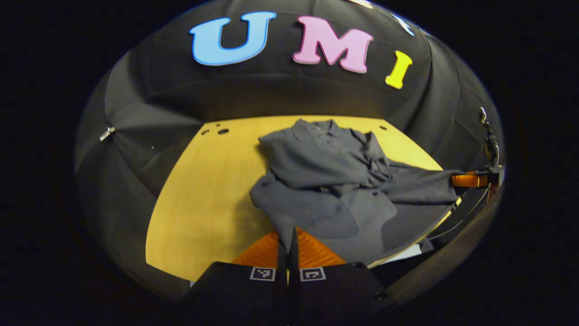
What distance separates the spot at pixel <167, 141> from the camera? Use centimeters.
The camera is 53.6 centimeters from the spot at pixel <167, 141>.

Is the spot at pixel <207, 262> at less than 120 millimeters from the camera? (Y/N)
N

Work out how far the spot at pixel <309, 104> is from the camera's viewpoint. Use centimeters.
Somewhere near 64.8 centimeters.

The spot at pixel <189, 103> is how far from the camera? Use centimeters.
Approximately 49.2 centimeters.

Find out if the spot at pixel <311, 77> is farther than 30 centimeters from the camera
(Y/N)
Y

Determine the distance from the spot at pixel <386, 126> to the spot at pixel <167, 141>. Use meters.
About 1.202 meters.

